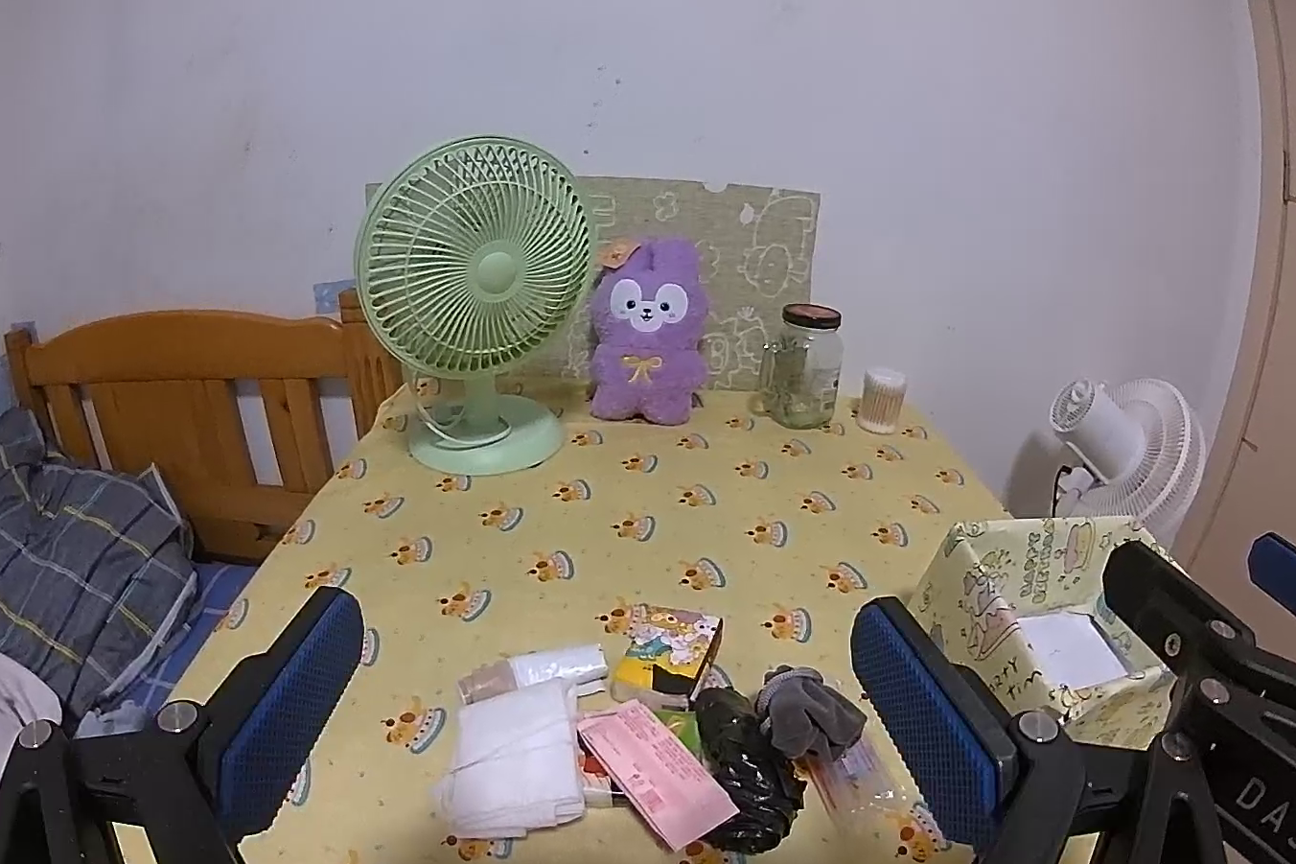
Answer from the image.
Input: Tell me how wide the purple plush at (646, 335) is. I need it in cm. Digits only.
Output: 13.2
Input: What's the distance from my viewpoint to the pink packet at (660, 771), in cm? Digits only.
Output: 25.5
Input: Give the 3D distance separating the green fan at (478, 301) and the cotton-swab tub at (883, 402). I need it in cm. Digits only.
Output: 50.0
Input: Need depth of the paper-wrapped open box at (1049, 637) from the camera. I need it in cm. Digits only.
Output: 33.0
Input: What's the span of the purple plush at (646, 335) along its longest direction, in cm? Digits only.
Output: 22.7
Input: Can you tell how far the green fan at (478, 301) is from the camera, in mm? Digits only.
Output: 469
